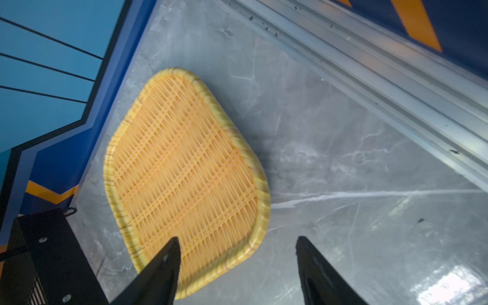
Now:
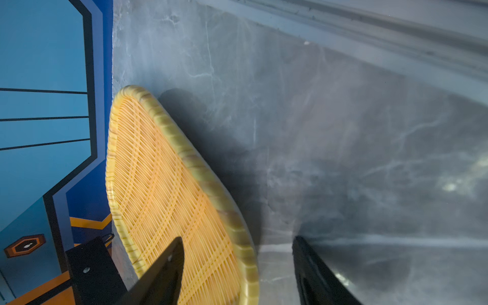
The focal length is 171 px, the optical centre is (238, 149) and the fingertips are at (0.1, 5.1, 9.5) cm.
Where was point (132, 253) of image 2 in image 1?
[121, 218]
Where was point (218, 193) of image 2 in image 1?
[252, 157]
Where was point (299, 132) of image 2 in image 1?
[308, 129]
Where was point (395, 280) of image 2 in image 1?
[348, 218]
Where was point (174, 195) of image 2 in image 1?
[191, 164]
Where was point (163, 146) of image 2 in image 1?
[195, 122]
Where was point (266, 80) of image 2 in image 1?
[293, 94]
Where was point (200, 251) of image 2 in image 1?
[209, 211]
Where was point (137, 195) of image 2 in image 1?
[141, 163]
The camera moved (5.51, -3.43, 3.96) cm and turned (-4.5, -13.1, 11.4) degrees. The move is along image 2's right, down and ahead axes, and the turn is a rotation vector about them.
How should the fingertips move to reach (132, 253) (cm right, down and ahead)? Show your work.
In image 1: (121, 218)
Lens distortion: small
Corrected for the turn = (121, 218) rotated by (4.5, 13.1, -11.4) degrees = (186, 212)
Parallax in x = 186 - 132 = 54 px
Pixels from centre = 186 - 238 = -52 px
Depth = (focal length * move right - pixels from centre * move ahead) / parallax = (171 * 5.51 - (-52) * 3.96) / 54 = (942.21 - (-205.92)) / 54 = 1148.13 / 54 = 21.3 cm
Right of the camera: about -13.2 cm
Down from the camera: about 12.1 cm
From the fingertips = (right, down, depth) - fingertips = (-13.2, 12.1, 21.3) - (0.1, 5.1, 9.5) = (-13.3, 7.0, 11.8) cm
Is that point where the fingertips would close? no
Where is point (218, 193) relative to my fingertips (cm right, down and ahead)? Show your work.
In image 1: (252, 157)
Lens distortion: small
Corrected for the turn = (252, 157) rotated by (4.5, 13.1, -11.4) degrees = (293, 137)
Parallax in x = 293 - 218 = 75 px
Pixels from centre = 293 - 238 = 55 px
Depth = (focal length * move right - pixels from centre * move ahead) / parallax = (171 * 5.51 - 55 * 3.96) / 75 = (942.21 - 217.8) / 75 = 724.41 / 75 = 9.7 cm
Right of the camera: about -1.1 cm
Down from the camera: about 2.3 cm
From the fingertips = (right, down, depth) - fingertips = (-1.1, 2.3, 9.7) - (0.1, 5.1, 9.5) = (-1.2, -2.8, 0.2) cm
Is that point where the fingertips would close? no
